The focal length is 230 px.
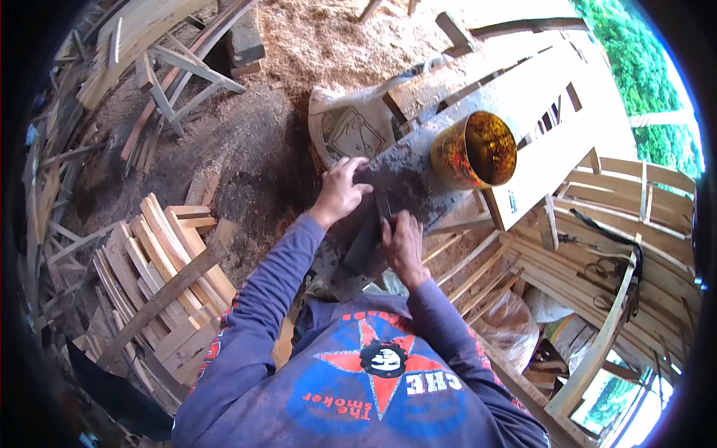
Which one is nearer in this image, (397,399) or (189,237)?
(397,399)

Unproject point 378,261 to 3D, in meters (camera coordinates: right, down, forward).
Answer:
(0.040, 0.074, 0.522)

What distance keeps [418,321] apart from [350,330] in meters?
0.14

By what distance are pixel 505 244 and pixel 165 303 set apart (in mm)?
2078

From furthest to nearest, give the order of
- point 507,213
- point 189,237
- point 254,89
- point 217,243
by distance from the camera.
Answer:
point 254,89
point 189,237
point 217,243
point 507,213

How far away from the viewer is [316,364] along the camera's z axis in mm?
261

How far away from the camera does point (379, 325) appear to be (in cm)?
39.1

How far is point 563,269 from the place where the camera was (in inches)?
39.77

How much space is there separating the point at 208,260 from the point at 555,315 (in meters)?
2.33

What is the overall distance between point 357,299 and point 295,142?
110.9 cm

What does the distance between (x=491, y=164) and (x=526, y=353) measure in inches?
72.45

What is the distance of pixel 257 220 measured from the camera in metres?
1.27

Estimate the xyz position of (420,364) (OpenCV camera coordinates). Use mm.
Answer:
(86, 194, 279)

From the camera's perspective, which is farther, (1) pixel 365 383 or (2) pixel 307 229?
(2) pixel 307 229

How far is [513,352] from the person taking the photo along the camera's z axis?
136.3 cm

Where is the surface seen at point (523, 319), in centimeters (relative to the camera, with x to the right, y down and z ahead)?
(133.2, 74.3, 141.7)

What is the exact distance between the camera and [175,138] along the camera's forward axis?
3.395 ft

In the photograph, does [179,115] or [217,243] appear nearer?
[217,243]

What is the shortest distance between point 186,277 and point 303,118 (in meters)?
1.07

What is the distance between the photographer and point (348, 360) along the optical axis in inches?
11.39

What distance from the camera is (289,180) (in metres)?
1.30

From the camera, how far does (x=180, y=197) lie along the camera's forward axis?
1105mm

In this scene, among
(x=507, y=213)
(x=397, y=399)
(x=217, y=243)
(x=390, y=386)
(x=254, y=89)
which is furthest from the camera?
(x=254, y=89)
